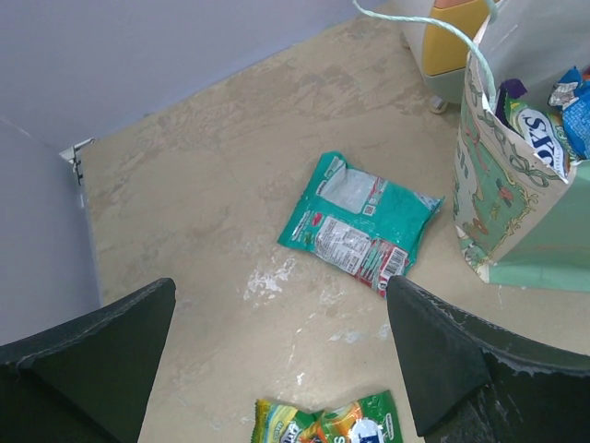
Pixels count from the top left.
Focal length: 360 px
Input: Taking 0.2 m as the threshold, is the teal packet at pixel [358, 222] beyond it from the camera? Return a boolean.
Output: true
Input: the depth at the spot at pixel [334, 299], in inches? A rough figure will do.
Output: approx. 17 in
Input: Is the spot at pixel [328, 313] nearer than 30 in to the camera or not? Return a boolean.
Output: true
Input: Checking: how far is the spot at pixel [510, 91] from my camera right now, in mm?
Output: approx. 324 mm
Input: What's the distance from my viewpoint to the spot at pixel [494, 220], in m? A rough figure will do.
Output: approx. 0.29 m
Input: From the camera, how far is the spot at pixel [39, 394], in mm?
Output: approx. 70 mm
